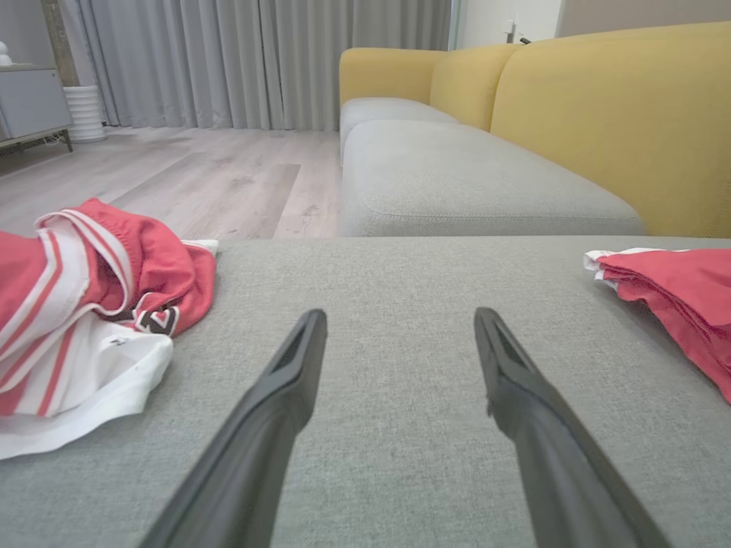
Q1. Where along the depth axis is point x=282, y=97, counting from the camera?
(A) 35 in
(B) 135 in
(C) 86 in
(D) 55 in
A1. (B)

Q2. Need depth of point x=334, y=485 from the camera.
(A) 6 in
(B) 13 in
A2. (A)

Q3. depth from camera for point x=550, y=527
(A) 7 in
(B) 4 in
(C) 2 in
(D) 12 in
A3. (C)

Q4. camera distance: point x=4, y=458 less than point x=77, y=152?
(A) Yes
(B) No
A4. (A)

Q5. How far does point x=467, y=406 lie from the point of view of this shot?
(A) 8 in
(B) 5 in
A5. (A)

Q6. Measure the straight-line distance from point x=130, y=164 to point x=550, y=527.
(A) 105 in
(B) 54 in
A6. (A)

